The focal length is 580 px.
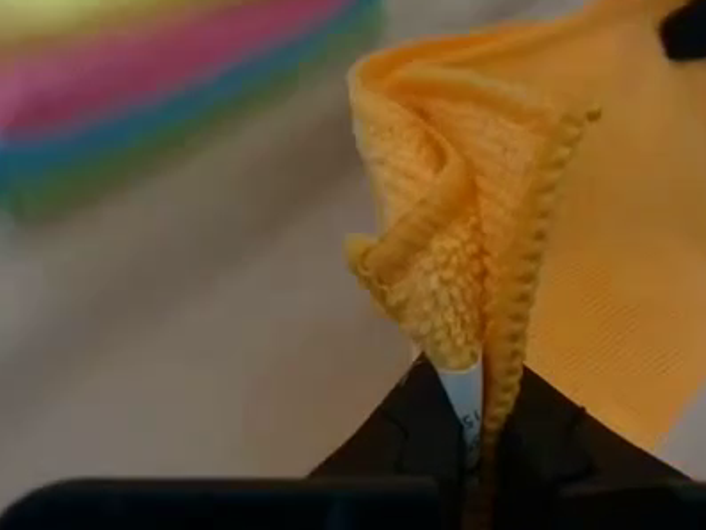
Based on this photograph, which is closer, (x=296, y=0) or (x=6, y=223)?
(x=6, y=223)

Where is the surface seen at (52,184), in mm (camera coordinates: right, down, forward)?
(-92, -25, 189)

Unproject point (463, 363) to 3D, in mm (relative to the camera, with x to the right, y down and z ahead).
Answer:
(16, 14, 80)

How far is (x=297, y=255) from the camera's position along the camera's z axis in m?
0.20

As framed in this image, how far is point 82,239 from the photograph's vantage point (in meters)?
0.18

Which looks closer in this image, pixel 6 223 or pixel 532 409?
pixel 532 409

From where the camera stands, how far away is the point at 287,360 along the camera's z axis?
0.18 m

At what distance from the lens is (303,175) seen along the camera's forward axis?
8.29 inches

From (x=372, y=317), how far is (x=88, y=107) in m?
0.11

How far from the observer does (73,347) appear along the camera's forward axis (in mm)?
166

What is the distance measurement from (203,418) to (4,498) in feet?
0.16

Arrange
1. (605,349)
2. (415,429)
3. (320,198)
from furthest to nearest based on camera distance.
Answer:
(320,198)
(605,349)
(415,429)

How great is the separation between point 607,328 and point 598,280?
0.045 feet

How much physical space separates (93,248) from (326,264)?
0.230 feet

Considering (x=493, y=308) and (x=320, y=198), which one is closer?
(x=493, y=308)

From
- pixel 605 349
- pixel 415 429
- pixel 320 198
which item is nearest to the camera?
pixel 415 429

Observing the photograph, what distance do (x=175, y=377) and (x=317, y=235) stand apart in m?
0.07

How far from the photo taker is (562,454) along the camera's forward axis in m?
0.06

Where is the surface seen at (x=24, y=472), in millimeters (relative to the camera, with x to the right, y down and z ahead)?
(-80, 51, 150)

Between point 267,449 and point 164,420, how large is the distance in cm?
2.9

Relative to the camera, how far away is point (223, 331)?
178mm

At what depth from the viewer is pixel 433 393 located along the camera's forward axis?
79 millimetres

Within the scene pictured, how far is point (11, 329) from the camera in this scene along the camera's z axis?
6.47 inches
